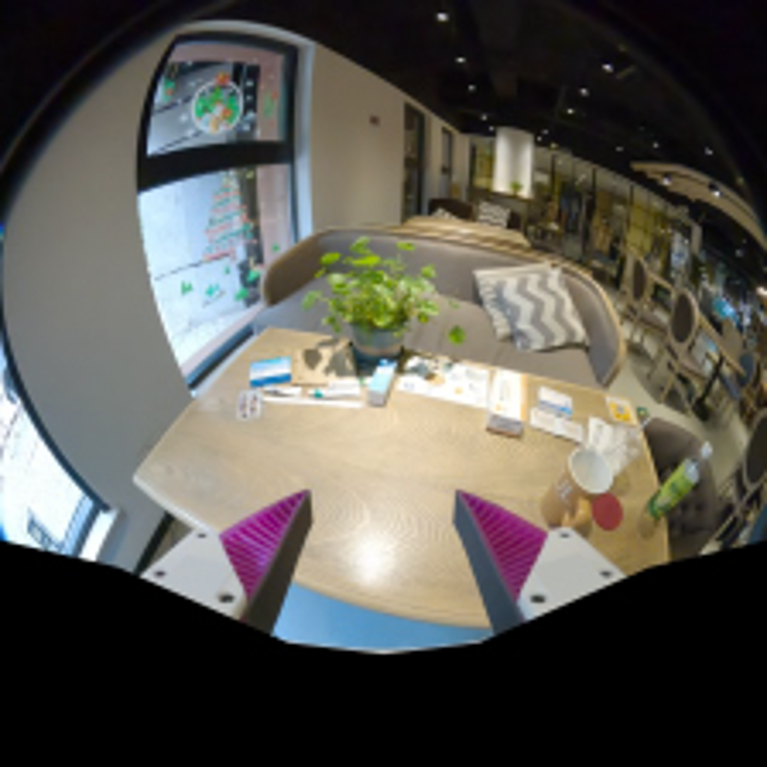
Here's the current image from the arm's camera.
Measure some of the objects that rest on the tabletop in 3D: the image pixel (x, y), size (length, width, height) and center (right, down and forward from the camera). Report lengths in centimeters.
- light blue box: [378, 385], [11.8, 4.9, 4.3], [-0.4, -0.3, 67.8] cm

